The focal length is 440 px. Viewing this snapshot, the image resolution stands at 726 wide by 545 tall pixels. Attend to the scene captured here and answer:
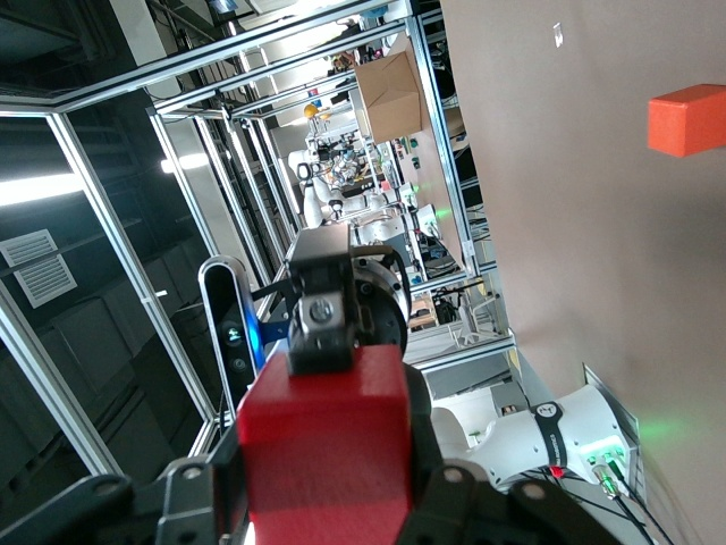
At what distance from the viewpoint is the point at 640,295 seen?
635 millimetres

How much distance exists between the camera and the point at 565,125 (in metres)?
0.709

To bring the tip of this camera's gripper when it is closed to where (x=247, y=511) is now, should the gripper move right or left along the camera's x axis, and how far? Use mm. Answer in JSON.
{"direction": "left", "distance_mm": 26}

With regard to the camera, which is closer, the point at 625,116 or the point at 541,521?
the point at 541,521

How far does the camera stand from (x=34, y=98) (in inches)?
48.18

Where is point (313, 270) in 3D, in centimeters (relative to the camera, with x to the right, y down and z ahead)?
(-1.8, -0.1, 15.6)

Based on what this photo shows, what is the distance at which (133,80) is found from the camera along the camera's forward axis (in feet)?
4.350

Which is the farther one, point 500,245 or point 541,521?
point 500,245

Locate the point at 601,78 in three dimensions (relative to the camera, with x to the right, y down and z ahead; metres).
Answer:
(0.311, -0.258, 0.573)

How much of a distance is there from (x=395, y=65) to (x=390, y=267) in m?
2.113

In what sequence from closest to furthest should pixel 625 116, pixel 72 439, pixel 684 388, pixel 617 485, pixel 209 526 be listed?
pixel 209 526
pixel 625 116
pixel 684 388
pixel 617 485
pixel 72 439

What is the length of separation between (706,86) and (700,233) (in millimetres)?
156

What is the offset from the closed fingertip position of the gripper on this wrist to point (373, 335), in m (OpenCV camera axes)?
(0.015, -0.028, 0.065)

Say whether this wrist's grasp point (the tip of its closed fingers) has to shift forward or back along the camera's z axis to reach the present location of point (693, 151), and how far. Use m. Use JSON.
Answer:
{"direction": "forward", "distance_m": 0.236}

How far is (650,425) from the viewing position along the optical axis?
71.4 centimetres

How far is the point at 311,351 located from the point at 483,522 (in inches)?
2.75

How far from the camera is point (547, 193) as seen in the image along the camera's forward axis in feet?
2.839

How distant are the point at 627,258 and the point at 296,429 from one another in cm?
65.4

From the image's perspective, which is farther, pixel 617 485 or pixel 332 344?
pixel 617 485

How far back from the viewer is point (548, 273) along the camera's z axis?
99.7cm

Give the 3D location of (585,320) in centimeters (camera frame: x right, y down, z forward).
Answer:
(43.4, 9.1, 86.1)

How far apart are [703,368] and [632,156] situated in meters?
0.278

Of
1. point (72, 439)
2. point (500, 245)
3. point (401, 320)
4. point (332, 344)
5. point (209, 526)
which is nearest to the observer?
point (209, 526)

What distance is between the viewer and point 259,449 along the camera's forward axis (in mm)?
128

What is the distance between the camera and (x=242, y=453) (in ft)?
0.433

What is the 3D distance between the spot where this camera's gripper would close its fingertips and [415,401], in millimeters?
64

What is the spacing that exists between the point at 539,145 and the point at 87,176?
1.280 metres
